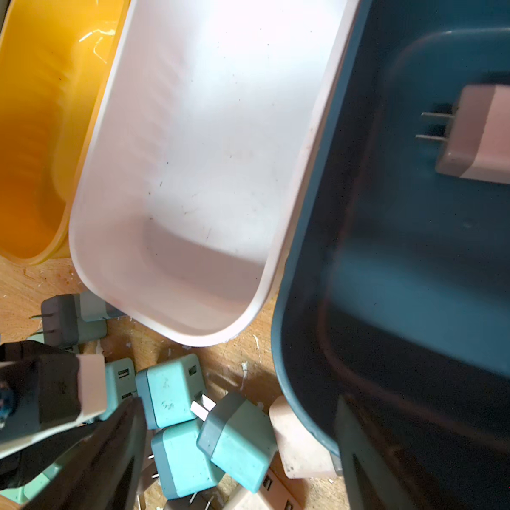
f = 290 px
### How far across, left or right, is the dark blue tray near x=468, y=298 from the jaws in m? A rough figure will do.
Right 0.13 m.

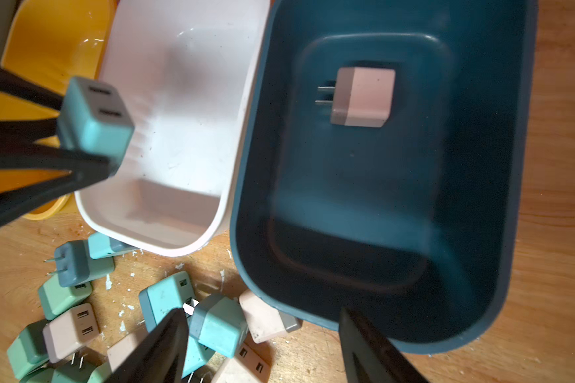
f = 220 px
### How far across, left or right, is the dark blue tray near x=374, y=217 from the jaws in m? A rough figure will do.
Right 0.10 m.

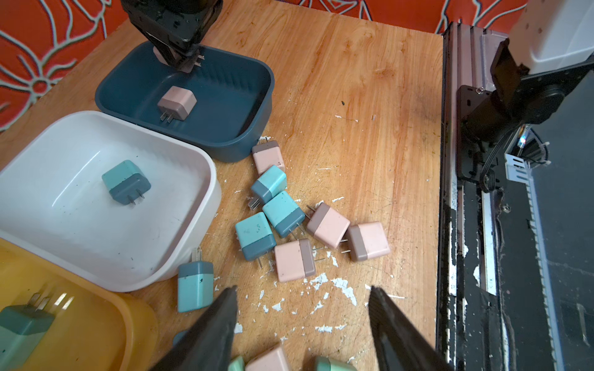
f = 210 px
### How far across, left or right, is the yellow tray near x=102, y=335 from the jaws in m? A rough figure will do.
Left 0.22 m.

